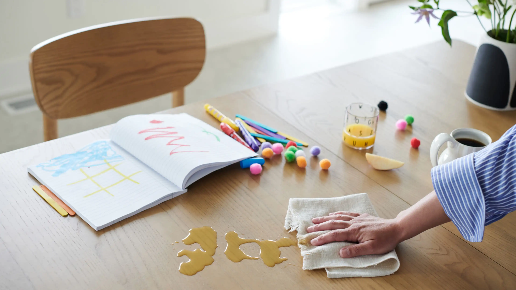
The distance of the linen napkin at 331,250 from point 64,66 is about 0.80 m.
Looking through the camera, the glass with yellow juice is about 1.55 m away.
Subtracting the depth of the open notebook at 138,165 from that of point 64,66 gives 0.24 m.
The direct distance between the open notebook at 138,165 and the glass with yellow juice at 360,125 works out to 0.47 m.
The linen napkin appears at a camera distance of 1.26 m.
